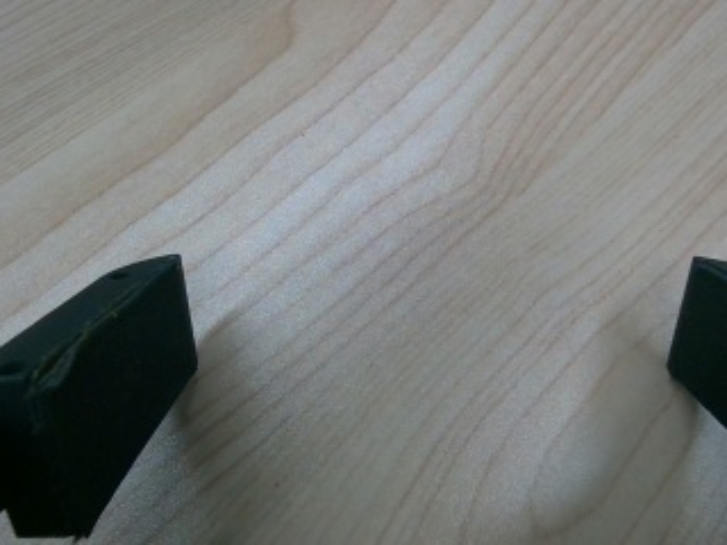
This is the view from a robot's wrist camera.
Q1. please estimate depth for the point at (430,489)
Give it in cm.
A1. around 11.8 cm

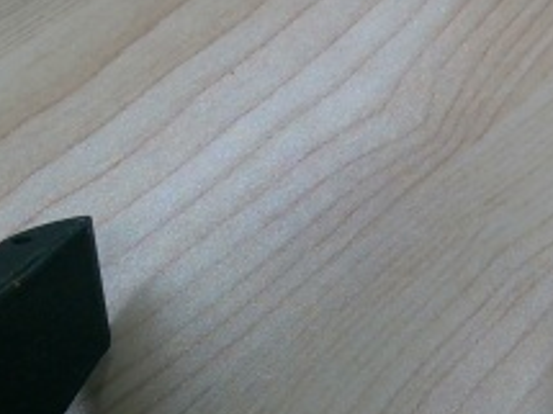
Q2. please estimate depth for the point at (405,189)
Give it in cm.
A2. around 14.3 cm

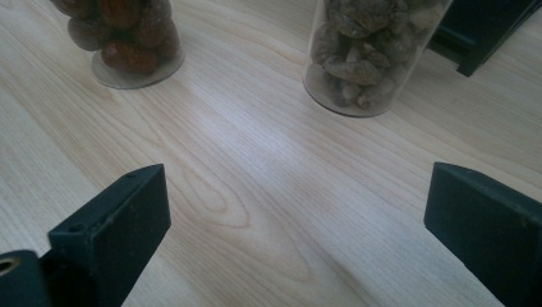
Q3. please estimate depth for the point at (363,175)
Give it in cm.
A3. around 21.3 cm

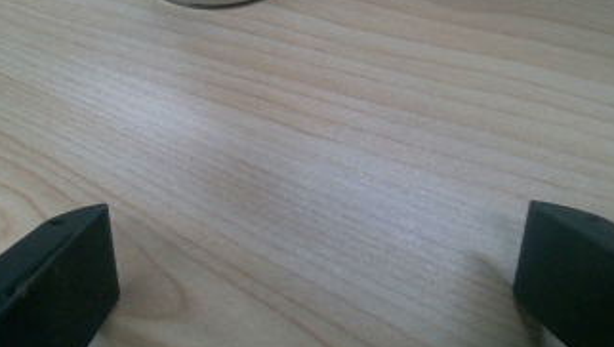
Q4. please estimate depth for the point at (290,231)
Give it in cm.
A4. around 15.8 cm

